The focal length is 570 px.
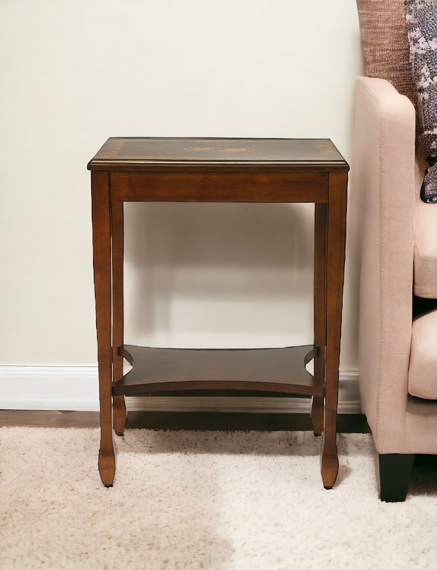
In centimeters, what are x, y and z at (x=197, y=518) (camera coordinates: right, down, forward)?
(-4, 46, 112)

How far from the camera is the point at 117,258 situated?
1.35 metres

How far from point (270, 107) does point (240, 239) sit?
0.34 metres

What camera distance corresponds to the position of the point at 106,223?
1.12 m

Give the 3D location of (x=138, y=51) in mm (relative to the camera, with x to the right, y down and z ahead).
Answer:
(-197, -573, 1393)

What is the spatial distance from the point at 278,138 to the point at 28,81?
0.65 metres

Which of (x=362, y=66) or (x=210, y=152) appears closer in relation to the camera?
(x=210, y=152)

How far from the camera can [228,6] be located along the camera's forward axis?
1.36m

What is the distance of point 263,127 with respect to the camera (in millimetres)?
1428

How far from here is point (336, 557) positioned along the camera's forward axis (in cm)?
102

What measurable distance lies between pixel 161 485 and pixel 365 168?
2.65 feet

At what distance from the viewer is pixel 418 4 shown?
1.19 m

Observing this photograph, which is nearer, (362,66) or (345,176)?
(345,176)

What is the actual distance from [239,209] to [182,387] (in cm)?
50

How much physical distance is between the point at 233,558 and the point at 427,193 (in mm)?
807

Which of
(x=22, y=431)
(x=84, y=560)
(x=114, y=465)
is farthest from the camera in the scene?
(x=22, y=431)

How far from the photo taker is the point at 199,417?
154cm

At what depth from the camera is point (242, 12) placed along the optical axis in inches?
53.7

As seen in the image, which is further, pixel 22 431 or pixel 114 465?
pixel 22 431

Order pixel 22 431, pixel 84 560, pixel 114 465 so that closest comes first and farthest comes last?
pixel 84 560 < pixel 114 465 < pixel 22 431

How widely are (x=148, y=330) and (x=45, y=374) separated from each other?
0.33 metres

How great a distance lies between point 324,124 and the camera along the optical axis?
1.42 metres

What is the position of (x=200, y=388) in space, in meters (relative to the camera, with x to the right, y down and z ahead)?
(-0.04, 0.22, 1.19)
